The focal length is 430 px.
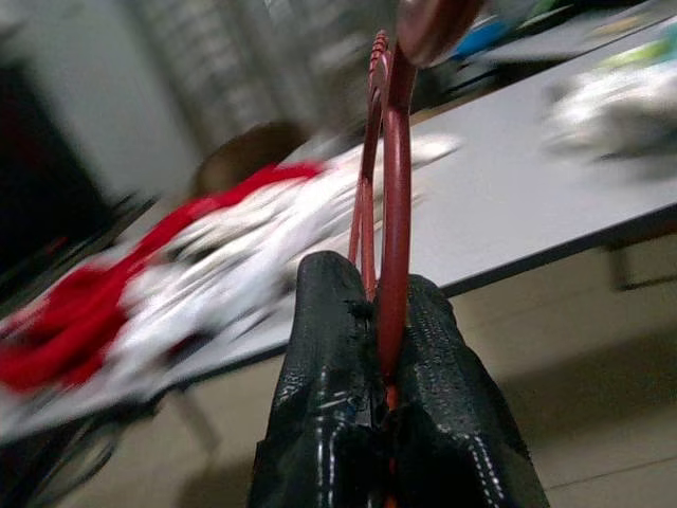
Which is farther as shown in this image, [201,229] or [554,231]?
[201,229]

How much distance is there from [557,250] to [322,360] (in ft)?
1.204

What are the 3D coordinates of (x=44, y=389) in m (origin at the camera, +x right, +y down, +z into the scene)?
(-0.331, 0.154, 0.476)

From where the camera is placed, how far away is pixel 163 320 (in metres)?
0.427

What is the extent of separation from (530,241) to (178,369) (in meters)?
0.368

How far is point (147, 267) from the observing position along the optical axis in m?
0.511

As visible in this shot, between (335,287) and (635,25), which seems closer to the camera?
(335,287)

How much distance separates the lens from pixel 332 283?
0.078 metres

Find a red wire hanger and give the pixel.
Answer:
[389, 200]

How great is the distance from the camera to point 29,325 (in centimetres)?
49.0

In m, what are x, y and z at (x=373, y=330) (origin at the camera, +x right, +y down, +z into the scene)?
(0.005, 0.012, 0.067)

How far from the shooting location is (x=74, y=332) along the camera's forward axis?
1.592ft

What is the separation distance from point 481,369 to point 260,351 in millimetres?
361

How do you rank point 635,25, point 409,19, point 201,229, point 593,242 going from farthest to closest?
point 635,25, point 201,229, point 593,242, point 409,19

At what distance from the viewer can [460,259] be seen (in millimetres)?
411

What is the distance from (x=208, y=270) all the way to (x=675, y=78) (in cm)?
48.2

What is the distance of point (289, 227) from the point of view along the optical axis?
463 millimetres

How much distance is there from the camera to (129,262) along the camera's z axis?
56.5 cm
